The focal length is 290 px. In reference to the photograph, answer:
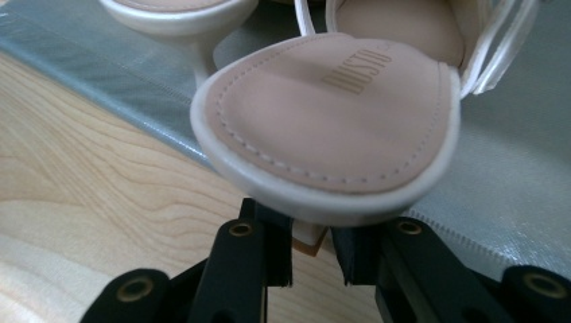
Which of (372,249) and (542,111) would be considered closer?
(372,249)

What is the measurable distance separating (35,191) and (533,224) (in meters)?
0.24

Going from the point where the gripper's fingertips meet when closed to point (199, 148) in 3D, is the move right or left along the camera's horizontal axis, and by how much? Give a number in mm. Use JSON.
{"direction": "left", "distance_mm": 51}

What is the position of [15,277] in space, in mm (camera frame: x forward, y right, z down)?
(127, -117, 50)

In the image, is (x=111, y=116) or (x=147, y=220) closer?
(x=147, y=220)

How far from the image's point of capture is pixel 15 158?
15.4cm

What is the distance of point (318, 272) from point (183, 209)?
6.8cm

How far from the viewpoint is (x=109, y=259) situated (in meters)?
0.13

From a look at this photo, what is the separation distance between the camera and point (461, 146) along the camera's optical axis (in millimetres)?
147

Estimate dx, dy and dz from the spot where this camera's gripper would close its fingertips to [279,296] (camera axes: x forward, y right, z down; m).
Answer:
(0.007, -0.011, 0.047)

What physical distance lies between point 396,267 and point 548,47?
0.638 feet

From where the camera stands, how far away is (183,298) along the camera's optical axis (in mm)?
64

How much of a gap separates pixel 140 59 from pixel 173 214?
105mm

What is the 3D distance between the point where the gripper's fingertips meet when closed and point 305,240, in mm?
22

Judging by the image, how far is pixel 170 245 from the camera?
13.0 centimetres

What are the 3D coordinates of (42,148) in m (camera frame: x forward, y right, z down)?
(0.156, -0.130, -0.007)

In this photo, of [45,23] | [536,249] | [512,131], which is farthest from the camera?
[45,23]

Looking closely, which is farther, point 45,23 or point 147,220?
point 45,23

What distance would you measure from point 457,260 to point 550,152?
5.05 inches

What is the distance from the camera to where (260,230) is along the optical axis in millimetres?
74

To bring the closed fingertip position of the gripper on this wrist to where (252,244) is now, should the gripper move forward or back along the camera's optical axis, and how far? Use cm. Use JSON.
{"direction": "back", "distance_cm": 4.4}

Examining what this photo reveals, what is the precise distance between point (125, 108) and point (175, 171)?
0.05m

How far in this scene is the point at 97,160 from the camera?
15.1 cm

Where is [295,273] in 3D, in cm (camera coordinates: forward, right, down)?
(12.3, 0.5, 4.7)

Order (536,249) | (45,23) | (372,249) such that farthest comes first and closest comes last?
(45,23) > (536,249) > (372,249)

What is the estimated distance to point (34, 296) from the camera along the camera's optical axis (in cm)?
12.3

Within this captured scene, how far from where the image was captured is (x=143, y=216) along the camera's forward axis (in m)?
0.14
